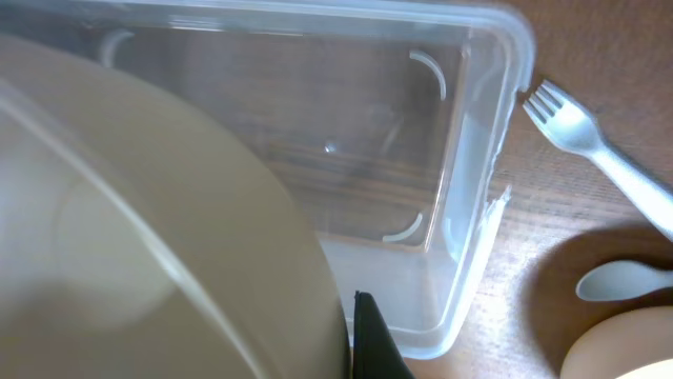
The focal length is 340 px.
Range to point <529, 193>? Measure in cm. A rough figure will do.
Relative to the camera, point <529, 193> sits at a depth of 25 centimetres.

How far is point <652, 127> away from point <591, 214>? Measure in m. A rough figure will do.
Straight-line distance, point <652, 127> to point <591, 214>: 0.07 metres.

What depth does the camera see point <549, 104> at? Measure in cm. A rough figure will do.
The range from the camera to point <549, 104> is 22 centimetres.

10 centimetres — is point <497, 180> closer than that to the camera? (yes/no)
no

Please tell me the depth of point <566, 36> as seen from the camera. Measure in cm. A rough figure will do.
The z-distance from the camera to point <566, 36> is 21 centimetres.

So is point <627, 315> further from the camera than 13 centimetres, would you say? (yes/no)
yes

